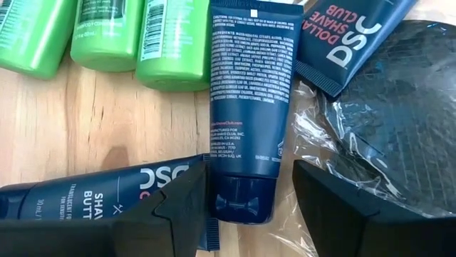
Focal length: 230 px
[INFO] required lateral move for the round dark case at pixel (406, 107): right
